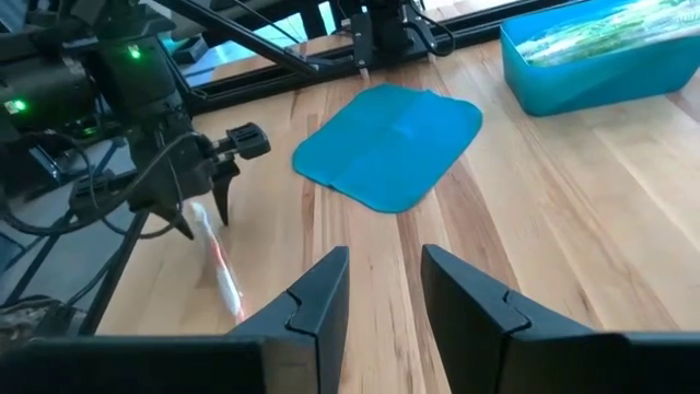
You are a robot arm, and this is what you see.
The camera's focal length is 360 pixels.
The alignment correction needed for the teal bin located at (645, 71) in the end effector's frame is 11.3 inches right and 2.0 inches up.
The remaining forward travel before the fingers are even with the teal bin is 11.5 inches.
